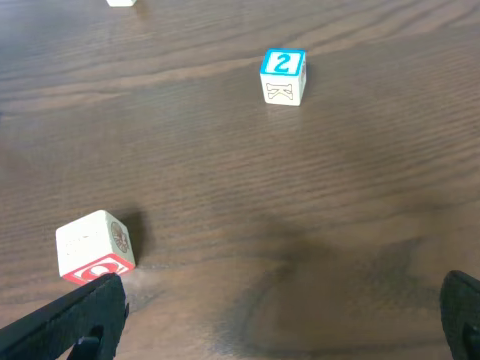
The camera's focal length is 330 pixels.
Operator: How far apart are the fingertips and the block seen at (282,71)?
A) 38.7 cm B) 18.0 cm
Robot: B
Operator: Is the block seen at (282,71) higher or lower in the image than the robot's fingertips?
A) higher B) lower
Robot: A
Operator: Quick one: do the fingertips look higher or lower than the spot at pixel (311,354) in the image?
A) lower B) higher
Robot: B
